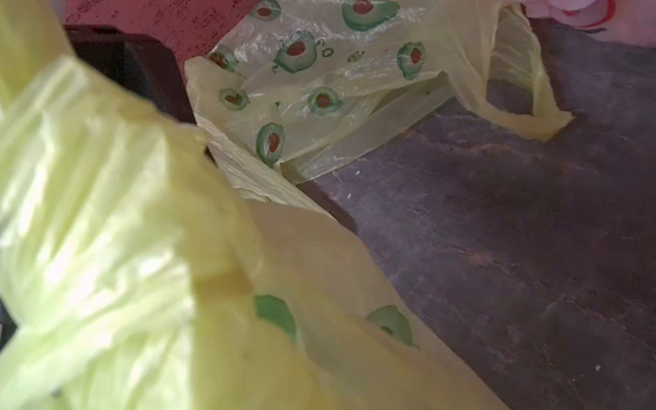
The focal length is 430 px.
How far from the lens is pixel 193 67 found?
0.59 m

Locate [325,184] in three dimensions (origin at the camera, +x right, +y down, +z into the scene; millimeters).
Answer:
(-8, -21, 517)

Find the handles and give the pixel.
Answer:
(89,196)

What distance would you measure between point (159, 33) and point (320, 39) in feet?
0.72

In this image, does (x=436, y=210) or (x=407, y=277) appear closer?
(x=407, y=277)

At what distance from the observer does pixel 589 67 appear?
1.591 ft

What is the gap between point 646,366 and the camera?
1.094 feet

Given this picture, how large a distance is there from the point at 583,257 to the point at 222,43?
48.8 centimetres

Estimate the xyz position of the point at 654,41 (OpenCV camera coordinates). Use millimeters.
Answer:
(250, -117, 443)

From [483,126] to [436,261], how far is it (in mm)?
146

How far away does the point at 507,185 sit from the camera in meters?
0.44

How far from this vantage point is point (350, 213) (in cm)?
48.2

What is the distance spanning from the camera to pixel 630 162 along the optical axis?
41.9 cm

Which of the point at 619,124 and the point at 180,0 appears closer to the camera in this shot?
the point at 619,124

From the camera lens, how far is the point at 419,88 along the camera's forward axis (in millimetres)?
511

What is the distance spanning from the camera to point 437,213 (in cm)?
44.8

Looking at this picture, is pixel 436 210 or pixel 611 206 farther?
pixel 436 210

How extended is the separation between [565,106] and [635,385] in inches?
9.34
